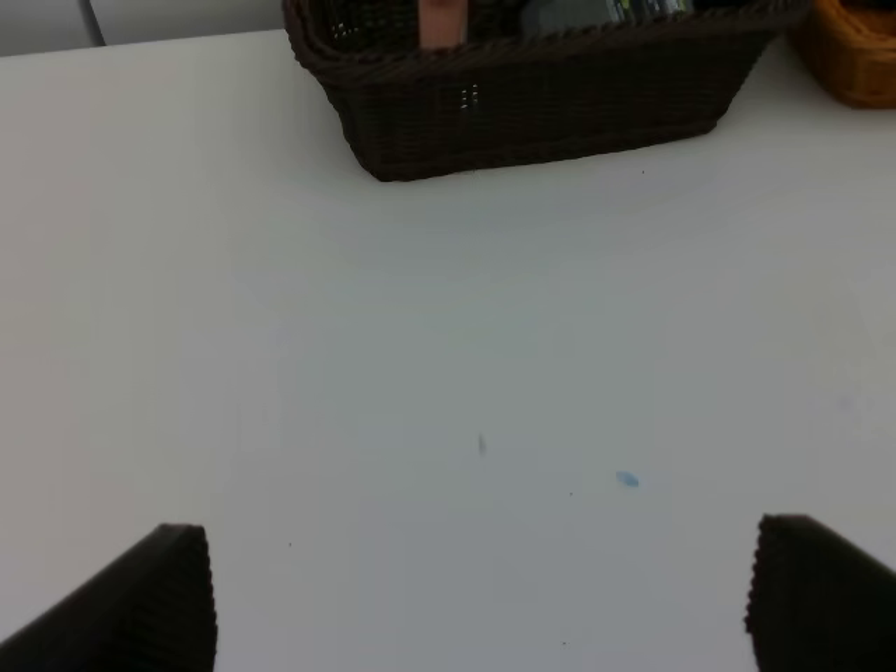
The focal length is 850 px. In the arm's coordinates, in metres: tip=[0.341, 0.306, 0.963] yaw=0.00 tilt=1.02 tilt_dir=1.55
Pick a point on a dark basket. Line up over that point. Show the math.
Dark basket: pixel (546, 105)
Going straight down, the gripper lands: below the image
Offset right in the image ≈ 0.058 m
Offset up in the image ≈ 0.351 m
Image right, in the arm's axes = (cos(yaw), sin(yaw)) = (cos(0.00), sin(0.00)) = (1.000, 0.000)
Image up, in the arm's axes = (-sin(yaw), cos(yaw)) = (0.000, 1.000)
Move = offset right * image right + offset up * image up = 0.058 * (1.000, 0.000) + 0.351 * (0.000, 1.000) = (0.058, 0.351) m
New position = tip + move = (0.341, 0.306) + (0.058, 0.351) = (0.399, 0.657) m
Length of the move = sqrt(0.058^2 + 0.351^2) = 0.356 m
Lined up before moving (within 0.02 m)? 0.356 >= 0.02, so no
